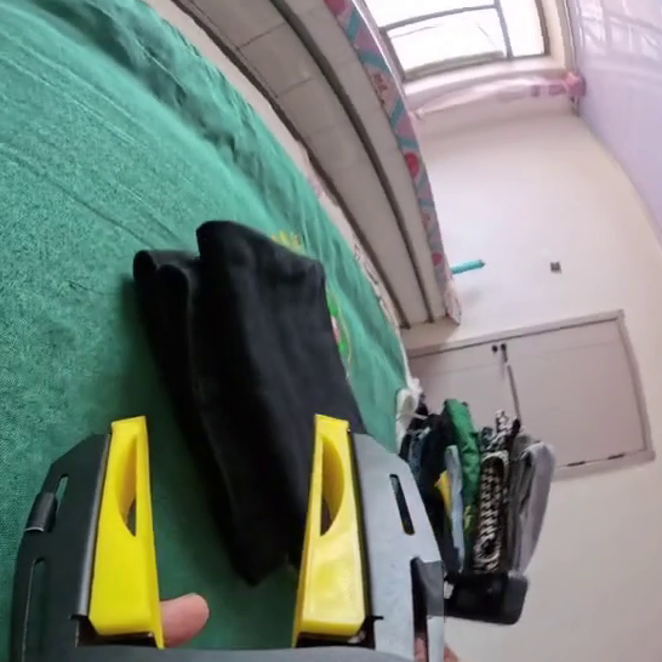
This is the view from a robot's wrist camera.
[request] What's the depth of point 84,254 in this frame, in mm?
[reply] 240 mm
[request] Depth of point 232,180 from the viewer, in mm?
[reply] 573 mm
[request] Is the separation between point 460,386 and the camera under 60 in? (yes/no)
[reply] no
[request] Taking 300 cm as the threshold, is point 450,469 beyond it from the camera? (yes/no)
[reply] no
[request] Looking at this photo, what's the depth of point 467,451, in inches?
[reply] 45.4 in
